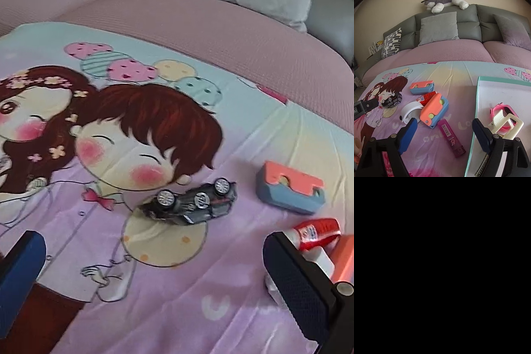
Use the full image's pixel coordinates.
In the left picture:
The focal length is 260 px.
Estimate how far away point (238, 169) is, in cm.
23.2
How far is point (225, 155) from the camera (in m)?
0.24
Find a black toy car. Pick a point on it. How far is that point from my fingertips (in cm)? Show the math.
Where the fingertips would meet: at (152, 228), depth: about 13.1 cm
Black toy car: at (190, 202), depth: about 17.6 cm
Ahead = object depth - fingertip depth = 17.6 - 13.1 = 4.5 cm
Right of the fingertips: about 2.6 cm
Down from the fingertips: about -0.6 cm
Straight-line distance = sqrt(ahead^2 + right^2 + down^2) = sqrt(4.5^2 + 2.6^2 + (-0.6)^2) = 5.2 cm
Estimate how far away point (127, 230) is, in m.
0.19
